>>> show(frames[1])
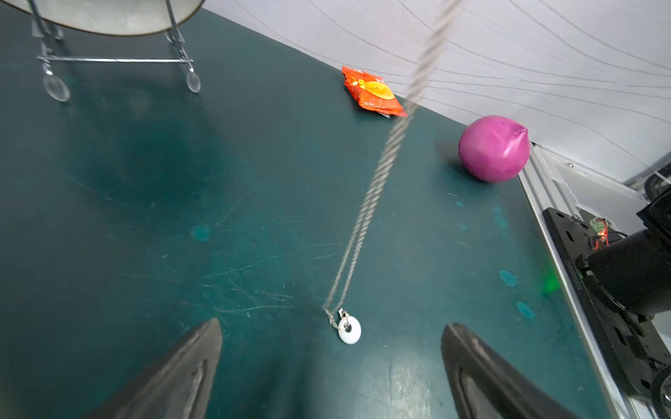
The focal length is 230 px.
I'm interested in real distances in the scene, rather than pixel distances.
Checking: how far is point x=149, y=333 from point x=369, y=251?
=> around 155 mm
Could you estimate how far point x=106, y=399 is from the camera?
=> around 109 mm
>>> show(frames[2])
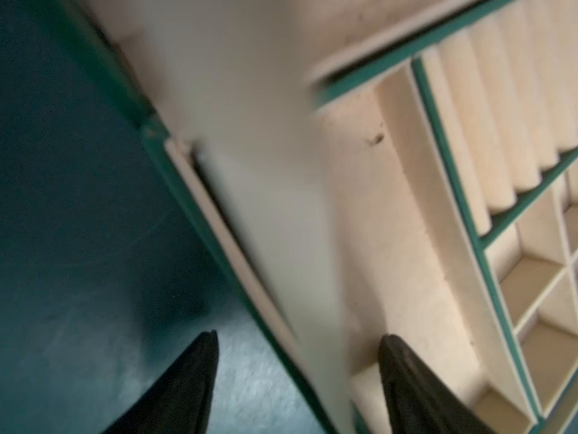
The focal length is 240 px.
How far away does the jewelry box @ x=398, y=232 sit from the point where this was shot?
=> around 92 mm
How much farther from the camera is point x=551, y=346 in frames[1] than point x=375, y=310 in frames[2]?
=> 100 mm
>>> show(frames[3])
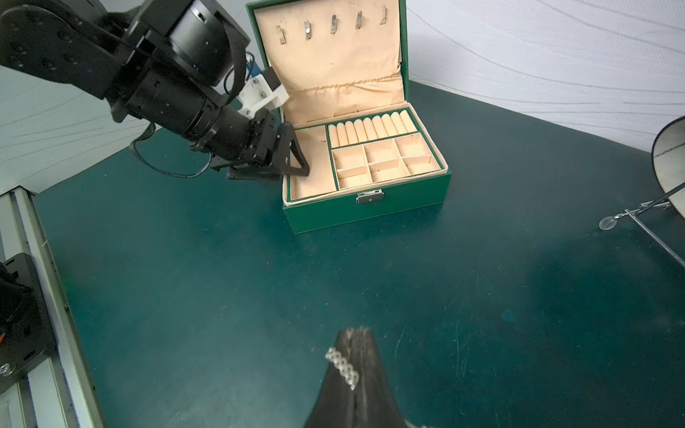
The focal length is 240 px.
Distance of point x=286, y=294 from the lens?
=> around 312 mm
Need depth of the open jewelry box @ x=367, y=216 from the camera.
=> around 362 mm
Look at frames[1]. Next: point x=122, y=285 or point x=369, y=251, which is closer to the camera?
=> point x=122, y=285
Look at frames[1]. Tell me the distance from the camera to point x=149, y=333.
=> around 127 mm
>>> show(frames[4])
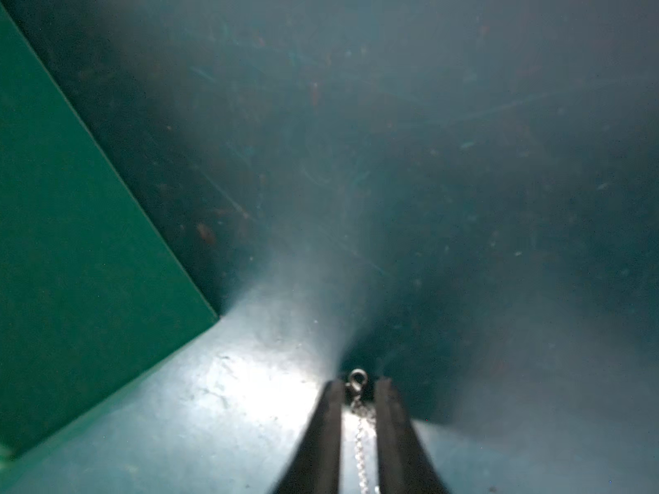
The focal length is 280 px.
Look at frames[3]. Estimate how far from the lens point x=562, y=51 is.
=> around 402 mm
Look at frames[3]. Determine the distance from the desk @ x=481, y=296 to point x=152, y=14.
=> around 408 mm
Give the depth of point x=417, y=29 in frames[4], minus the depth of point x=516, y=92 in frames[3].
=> -387 mm
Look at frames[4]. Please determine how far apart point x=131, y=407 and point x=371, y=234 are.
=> around 115 mm
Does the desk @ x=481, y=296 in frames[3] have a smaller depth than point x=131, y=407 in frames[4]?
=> no
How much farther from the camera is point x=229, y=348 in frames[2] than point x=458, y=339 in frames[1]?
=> 25 mm
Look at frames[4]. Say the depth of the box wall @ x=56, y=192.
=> around 90 mm
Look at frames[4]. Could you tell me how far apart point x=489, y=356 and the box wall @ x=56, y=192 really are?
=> around 146 mm
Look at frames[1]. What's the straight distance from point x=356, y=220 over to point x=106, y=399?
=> around 184 mm
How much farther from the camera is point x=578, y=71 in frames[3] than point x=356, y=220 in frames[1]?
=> 183 mm
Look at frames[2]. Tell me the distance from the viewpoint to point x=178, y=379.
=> around 75 mm
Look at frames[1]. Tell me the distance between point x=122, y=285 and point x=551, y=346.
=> around 321 mm
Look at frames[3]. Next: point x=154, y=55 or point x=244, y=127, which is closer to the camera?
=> point x=154, y=55
